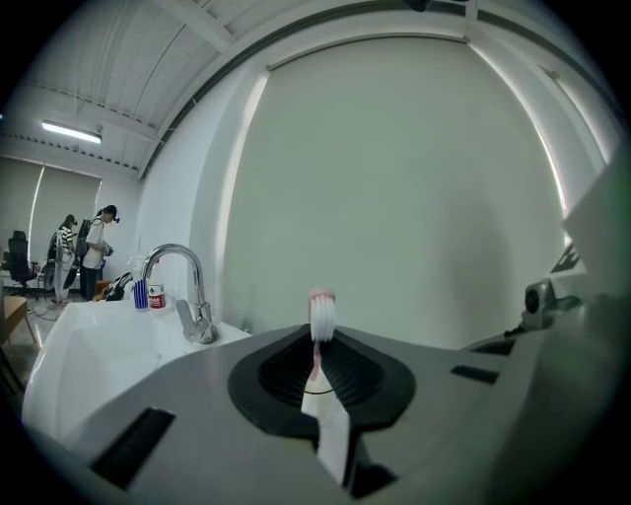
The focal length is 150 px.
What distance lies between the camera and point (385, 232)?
1.298ft

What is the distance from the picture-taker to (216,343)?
311mm

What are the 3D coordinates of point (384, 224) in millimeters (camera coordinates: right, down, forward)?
(195, -80, 399)

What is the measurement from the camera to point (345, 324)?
0.413 meters

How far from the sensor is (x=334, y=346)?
0.267 ft

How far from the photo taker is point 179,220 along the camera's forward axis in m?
0.542

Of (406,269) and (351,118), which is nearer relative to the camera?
(406,269)

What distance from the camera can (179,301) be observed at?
241 mm

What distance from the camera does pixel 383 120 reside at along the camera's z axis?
0.411m

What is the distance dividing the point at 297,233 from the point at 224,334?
0.375 meters

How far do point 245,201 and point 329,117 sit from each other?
0.507 metres

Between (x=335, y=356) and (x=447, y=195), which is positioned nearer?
(x=335, y=356)

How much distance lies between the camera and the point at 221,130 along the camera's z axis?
54.9 centimetres

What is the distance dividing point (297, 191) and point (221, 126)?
1.931 ft

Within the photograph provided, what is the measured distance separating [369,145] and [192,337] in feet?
2.427

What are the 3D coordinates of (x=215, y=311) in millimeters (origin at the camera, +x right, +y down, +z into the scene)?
(-468, 275, 594)

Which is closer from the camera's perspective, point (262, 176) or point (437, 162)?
point (437, 162)
